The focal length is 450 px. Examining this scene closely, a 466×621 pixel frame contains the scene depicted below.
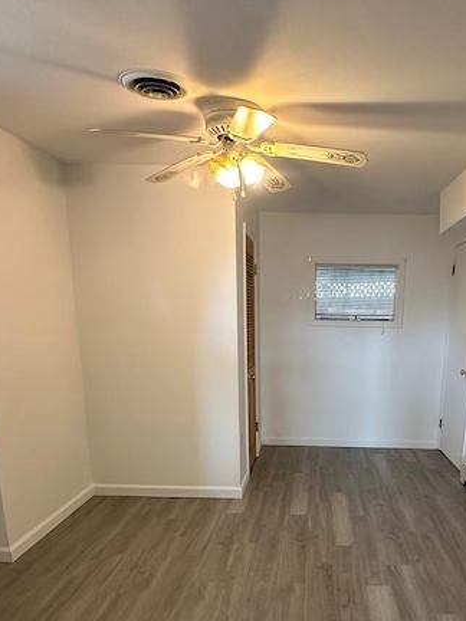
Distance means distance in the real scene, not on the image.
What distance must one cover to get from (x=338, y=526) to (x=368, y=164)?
2381 mm

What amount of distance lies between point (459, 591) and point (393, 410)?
2.62 metres

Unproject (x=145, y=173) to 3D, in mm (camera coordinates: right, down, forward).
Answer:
(-527, -828, 3508)

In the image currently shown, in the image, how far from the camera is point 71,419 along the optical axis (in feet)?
11.1

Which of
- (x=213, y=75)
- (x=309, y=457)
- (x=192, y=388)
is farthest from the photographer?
(x=309, y=457)

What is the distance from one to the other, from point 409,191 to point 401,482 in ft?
7.77

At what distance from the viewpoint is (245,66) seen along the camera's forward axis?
6.79 feet

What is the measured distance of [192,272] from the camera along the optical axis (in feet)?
11.2

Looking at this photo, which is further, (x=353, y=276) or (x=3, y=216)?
(x=353, y=276)

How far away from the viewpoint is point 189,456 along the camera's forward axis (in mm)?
3413

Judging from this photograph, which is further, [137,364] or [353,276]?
[353,276]

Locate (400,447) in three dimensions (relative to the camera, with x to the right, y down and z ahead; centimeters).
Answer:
(181, 148, 442)

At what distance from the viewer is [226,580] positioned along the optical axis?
2.21 m

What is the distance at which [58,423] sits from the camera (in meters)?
3.23

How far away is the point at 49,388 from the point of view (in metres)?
3.18

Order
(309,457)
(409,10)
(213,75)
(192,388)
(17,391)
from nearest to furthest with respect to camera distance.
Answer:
(409,10), (213,75), (17,391), (192,388), (309,457)

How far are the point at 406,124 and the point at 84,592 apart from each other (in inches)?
115

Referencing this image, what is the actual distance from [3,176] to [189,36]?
1538 millimetres

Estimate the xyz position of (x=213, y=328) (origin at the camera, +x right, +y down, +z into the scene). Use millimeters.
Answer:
(-112, 180, 3378)

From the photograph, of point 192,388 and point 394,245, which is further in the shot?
point 394,245

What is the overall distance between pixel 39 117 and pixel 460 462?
12.6ft

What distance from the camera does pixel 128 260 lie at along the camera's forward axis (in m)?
3.51

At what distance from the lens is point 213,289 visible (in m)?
3.38
